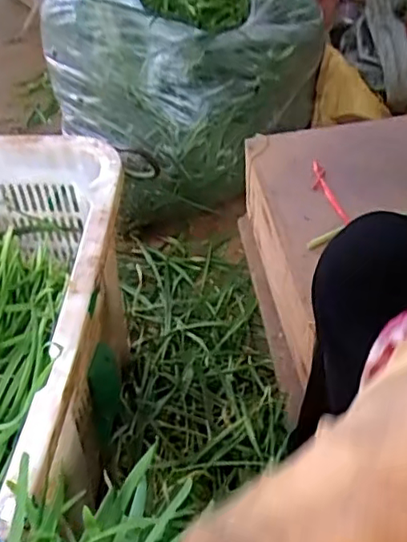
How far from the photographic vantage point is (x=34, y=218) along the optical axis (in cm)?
76.0

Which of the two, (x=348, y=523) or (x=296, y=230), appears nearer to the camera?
(x=348, y=523)

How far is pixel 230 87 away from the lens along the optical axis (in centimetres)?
97.3

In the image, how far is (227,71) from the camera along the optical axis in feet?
3.164

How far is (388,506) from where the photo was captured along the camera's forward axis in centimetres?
16.5

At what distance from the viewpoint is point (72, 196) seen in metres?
0.735

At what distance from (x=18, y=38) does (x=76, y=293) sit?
1.200 meters

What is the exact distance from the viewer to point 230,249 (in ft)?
3.420

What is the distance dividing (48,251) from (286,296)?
309 mm

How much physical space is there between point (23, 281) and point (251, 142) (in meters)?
0.346

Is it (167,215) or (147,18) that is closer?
(147,18)

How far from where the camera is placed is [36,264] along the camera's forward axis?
2.408ft

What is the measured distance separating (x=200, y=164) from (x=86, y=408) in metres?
0.521

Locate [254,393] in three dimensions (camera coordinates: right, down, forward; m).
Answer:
(0.070, 0.167, 0.831)

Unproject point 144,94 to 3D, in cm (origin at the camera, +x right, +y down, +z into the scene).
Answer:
(-9.2, -27.7, 96.1)

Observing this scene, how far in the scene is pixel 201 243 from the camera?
1.047 m

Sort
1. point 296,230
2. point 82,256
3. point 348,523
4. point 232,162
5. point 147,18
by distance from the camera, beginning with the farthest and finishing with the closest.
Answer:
point 232,162
point 147,18
point 296,230
point 82,256
point 348,523

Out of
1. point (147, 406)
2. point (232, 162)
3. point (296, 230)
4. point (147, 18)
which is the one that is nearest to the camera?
point (296, 230)

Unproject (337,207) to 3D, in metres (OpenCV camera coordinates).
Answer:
(0.157, -0.075, 0.711)

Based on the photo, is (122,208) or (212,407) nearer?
(212,407)

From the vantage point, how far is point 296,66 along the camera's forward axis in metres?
1.008

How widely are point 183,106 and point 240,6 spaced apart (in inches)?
6.85

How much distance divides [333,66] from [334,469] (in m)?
1.025
